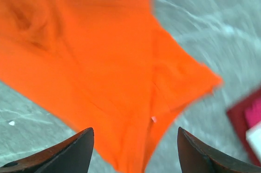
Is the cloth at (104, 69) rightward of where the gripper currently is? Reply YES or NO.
NO

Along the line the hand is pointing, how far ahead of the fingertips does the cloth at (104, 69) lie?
128 millimeters

